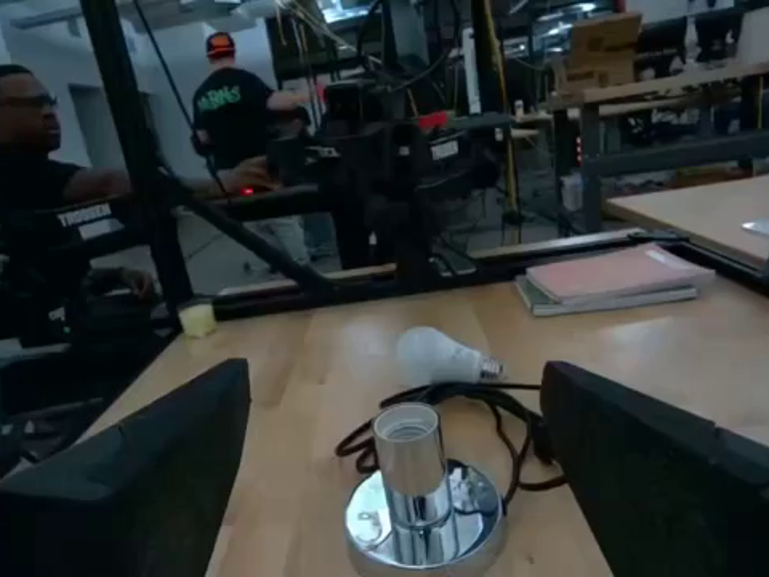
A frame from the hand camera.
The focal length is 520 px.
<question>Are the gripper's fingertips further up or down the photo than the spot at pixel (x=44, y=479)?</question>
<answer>Up</answer>
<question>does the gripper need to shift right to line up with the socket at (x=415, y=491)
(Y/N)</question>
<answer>Y</answer>
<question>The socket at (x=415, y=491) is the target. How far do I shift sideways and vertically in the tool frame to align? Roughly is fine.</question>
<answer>Right 3 cm and down 15 cm</answer>
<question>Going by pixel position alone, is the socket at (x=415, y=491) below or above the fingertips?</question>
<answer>Below</answer>
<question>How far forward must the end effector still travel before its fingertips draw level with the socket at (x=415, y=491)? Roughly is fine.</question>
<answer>Approximately 13 cm</answer>
